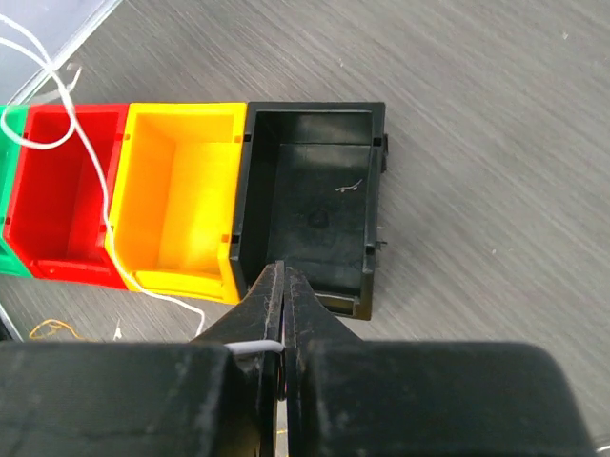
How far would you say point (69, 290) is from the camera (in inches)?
18.21

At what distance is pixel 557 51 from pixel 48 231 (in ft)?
1.794

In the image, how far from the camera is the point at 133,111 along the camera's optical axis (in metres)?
0.386

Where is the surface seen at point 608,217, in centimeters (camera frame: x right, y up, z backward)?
(26.2, 0.9, -36.2)

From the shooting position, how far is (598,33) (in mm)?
387

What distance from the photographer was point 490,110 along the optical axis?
1.301 feet

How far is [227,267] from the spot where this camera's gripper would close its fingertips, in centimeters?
21.1

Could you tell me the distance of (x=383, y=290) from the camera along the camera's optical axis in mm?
391

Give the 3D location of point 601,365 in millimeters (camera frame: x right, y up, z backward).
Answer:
(245, -113, -345)

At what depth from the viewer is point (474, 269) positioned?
1.238 ft

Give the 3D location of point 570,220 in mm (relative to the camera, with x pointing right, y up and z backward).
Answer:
(233, 7, -367)

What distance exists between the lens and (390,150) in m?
0.411

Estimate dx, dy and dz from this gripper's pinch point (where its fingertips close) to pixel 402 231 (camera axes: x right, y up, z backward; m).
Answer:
(0.101, 0.014, -0.246)

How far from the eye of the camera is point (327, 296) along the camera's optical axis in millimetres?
360

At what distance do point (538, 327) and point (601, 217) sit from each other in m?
0.110

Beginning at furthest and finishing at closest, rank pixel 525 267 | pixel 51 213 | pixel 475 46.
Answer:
1. pixel 51 213
2. pixel 475 46
3. pixel 525 267

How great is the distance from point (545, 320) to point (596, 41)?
0.857 ft

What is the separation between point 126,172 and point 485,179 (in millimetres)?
334

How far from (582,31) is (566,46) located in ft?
0.063

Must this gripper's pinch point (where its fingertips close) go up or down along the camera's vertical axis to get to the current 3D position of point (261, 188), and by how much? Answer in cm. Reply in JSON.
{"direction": "up", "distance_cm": 5.5}

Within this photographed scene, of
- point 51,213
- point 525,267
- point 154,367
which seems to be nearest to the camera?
point 154,367

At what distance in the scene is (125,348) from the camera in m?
0.034

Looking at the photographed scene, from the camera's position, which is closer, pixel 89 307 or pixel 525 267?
pixel 525 267

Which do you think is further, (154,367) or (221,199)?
(221,199)

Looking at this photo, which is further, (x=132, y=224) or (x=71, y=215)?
(x=71, y=215)

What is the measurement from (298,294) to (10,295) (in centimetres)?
51.1

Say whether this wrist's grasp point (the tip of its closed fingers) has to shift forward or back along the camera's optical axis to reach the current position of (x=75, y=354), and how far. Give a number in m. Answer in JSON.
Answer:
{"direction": "back", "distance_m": 0.116}
